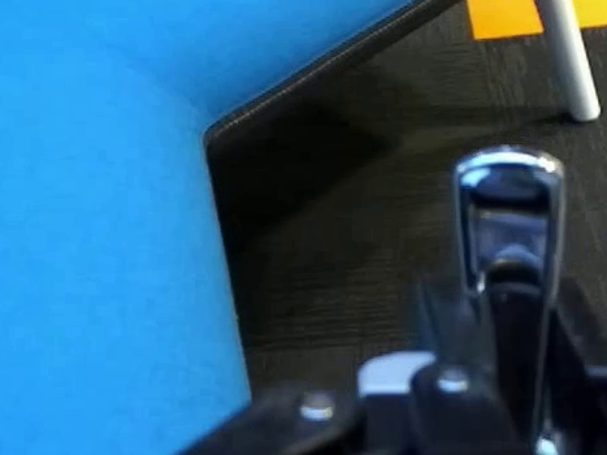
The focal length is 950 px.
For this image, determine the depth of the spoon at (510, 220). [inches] 6.2
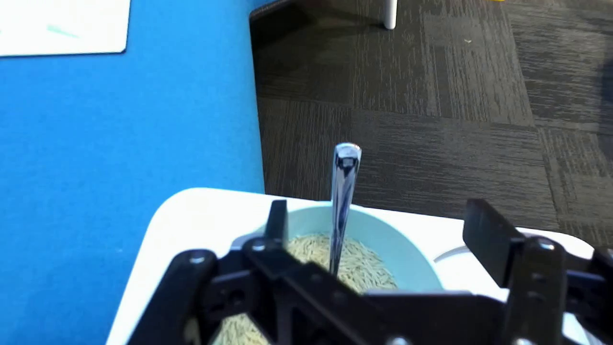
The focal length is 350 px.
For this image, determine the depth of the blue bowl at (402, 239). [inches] 8.4
